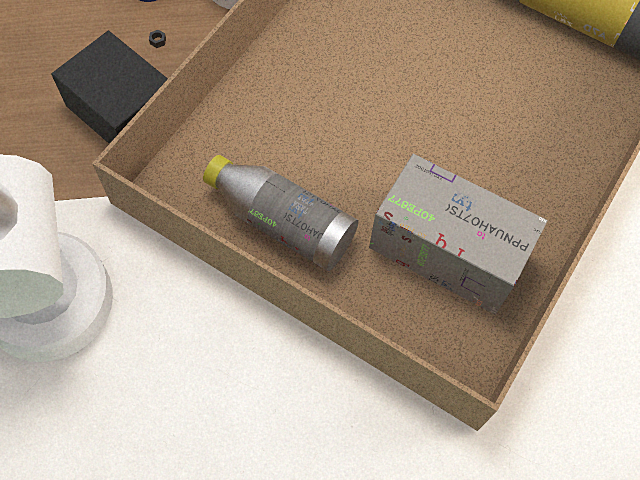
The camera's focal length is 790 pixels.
<question>Depth order question: does the surface at <75, 284> come after the surface at <230, 96> going away from the camera? (yes/no)</question>
<answer>no</answer>
<question>Is the surface at <327, 74> farther from the camera than the surface at <376, 343>, or is it the other way around?</question>
<answer>Looks like the surface at <327, 74>.</answer>
<question>Tell me the distance from the viewpoint to the bottle near <283, 210>.</question>
<answer>I'd estimate 0.699 meters.</answer>
<question>Distance of the box near <455, 233> from camera < 1.4 meters? (yes/no)</question>
<answer>yes</answer>
<question>Which is farther out, the surface at <283, 63> or the surface at <287, 344>?</question>
<answer>I think the surface at <283, 63>.</answer>
<question>distance camera the surface at <191, 256></question>
<answer>The camera is 0.737 meters from the surface at <191, 256>.</answer>
